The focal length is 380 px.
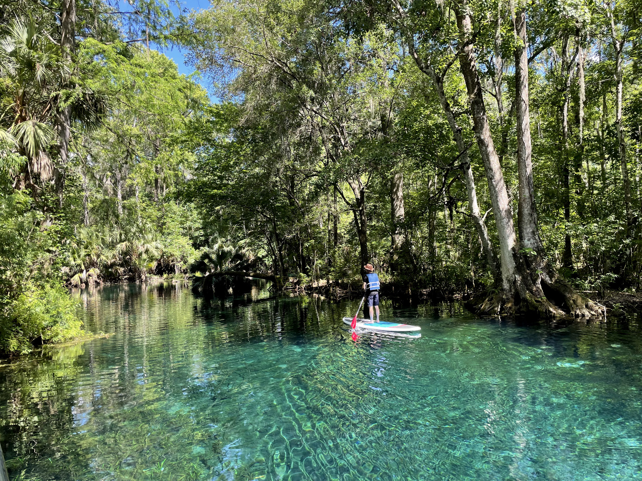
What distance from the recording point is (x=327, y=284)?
23.4 meters

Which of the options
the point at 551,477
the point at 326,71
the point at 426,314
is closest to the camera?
the point at 551,477

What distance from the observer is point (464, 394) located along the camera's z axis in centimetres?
593

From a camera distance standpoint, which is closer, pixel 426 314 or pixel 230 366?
pixel 230 366

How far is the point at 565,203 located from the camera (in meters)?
15.0

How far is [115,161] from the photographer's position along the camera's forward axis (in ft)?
43.9

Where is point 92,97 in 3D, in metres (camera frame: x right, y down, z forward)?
(-7.06, -4.43, 11.67)

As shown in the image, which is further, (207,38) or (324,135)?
(324,135)

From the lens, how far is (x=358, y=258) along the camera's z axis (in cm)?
2217

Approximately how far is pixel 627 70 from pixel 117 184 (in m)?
43.0

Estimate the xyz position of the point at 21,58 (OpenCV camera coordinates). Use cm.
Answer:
(-681, -414, 859)

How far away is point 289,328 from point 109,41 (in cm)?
1202

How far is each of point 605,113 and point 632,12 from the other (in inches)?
200

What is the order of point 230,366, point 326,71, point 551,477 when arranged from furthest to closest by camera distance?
1. point 326,71
2. point 230,366
3. point 551,477

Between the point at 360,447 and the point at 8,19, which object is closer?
the point at 360,447

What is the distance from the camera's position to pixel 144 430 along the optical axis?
520 cm

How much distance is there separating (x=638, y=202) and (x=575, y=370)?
9.28 metres

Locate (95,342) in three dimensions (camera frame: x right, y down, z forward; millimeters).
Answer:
(-6809, 3090, 11398)

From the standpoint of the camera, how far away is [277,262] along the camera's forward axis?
28.5 m

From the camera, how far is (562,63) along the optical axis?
49.8 feet

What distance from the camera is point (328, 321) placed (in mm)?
13523

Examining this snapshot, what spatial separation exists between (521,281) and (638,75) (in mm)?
9134

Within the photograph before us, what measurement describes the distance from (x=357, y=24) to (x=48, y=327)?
14145 mm
